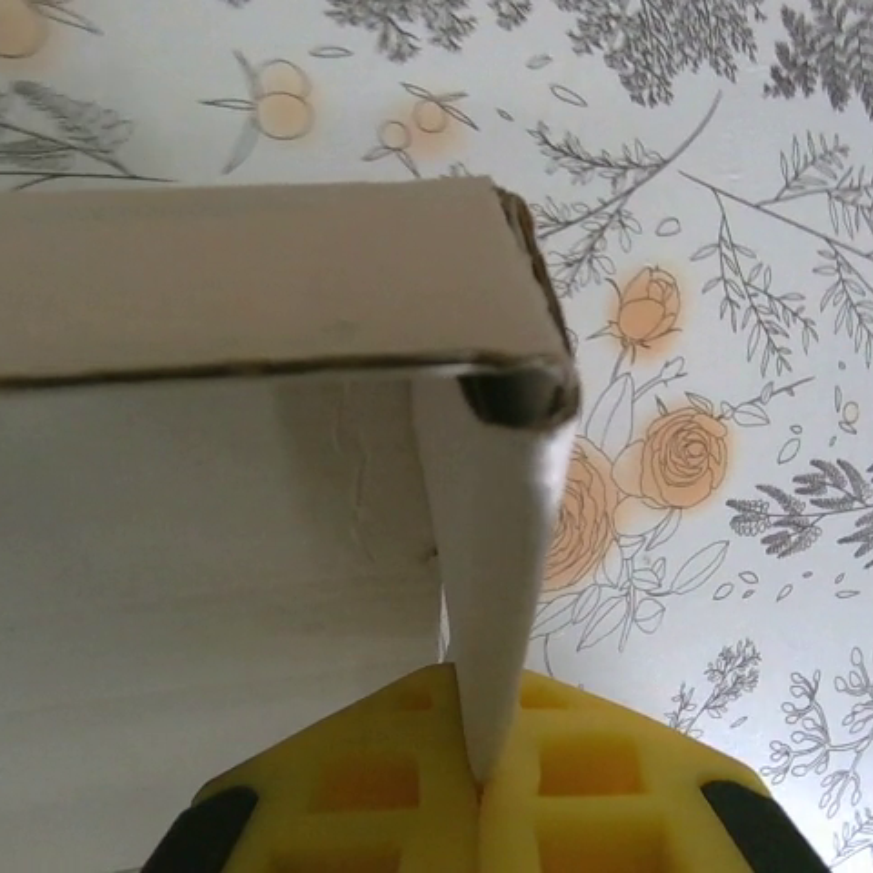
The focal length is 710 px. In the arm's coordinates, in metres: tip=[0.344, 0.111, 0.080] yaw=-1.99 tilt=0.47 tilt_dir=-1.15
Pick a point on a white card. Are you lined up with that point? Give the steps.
White card: at (157, 546)
Where the gripper would land: (383, 581)
Offset right in the picture: about -0.043 m
Offset up in the picture: about 0.011 m
Picture right, in the arm's axes = (cos(yaw), sin(yaw)) = (cos(-1.99), sin(-1.99)) = (-0.407, -0.913)
Picture up, in the arm's axes = (-sin(yaw), cos(yaw)) = (0.913, -0.407)
Move = offset right * picture right + offset up * picture up = -0.043 * (-0.407, -0.913) + 0.011 * (0.913, -0.407) = (0.028, 0.035) m
New position = tip + move = (0.344, 0.111) + (0.028, 0.035) = (0.372, 0.146) m
Distance to move = sqrt(0.028^2 + 0.035^2) = 0.045 m
Lined up (within 0.02 m)? 0.045 >= 0.02, so no
